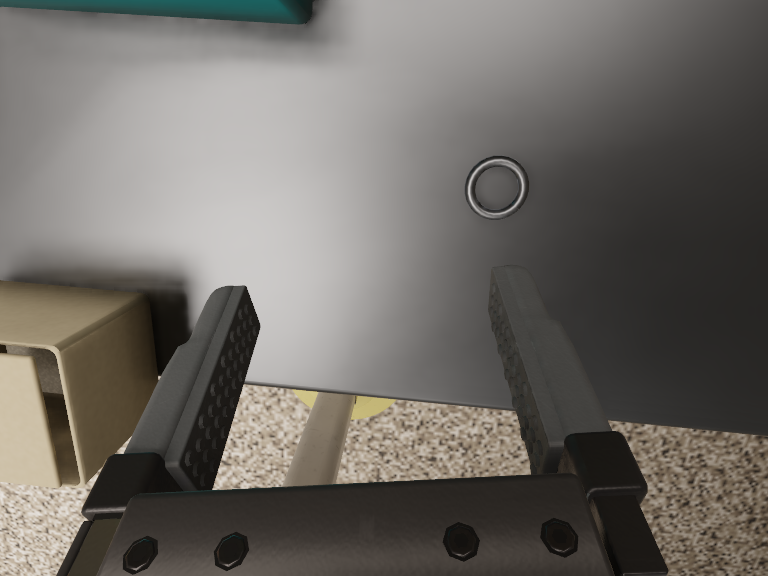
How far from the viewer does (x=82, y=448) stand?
272mm

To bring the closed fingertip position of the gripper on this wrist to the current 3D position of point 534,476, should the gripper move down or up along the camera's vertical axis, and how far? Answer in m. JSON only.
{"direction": "down", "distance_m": 0.025}

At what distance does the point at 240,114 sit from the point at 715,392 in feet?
1.261

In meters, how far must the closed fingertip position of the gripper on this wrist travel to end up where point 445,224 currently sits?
0.180

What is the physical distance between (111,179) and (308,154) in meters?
0.139

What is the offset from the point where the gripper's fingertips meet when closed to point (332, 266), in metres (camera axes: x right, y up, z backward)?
(-0.032, 0.018, -0.183)

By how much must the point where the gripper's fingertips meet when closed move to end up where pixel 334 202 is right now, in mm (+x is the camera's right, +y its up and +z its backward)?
(-29, 60, -169)

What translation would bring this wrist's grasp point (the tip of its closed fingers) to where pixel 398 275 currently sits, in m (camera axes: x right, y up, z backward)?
(0.014, 0.012, -0.182)

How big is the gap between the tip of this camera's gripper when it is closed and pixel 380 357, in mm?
210

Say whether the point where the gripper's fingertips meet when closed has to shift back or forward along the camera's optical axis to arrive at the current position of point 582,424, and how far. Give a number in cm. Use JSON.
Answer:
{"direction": "back", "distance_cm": 4.8}

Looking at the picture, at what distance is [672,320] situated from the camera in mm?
309

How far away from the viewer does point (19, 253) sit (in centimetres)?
32.8

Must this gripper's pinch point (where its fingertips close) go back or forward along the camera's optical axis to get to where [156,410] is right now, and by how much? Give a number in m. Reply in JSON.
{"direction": "back", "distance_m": 0.037}

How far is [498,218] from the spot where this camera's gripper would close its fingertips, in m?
0.183

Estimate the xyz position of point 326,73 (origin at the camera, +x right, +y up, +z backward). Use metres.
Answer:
(-0.035, 0.132, -0.274)

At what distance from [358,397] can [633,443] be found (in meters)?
0.832

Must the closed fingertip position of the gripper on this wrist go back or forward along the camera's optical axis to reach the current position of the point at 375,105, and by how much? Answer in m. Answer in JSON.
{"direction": "forward", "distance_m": 0.147}

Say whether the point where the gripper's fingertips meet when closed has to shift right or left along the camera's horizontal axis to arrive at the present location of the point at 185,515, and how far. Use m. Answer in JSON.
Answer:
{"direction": "left", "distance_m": 0.025}

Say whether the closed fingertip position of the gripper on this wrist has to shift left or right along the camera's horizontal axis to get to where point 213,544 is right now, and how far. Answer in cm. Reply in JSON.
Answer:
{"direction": "left", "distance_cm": 2.0}

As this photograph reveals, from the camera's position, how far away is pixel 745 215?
0.928 ft
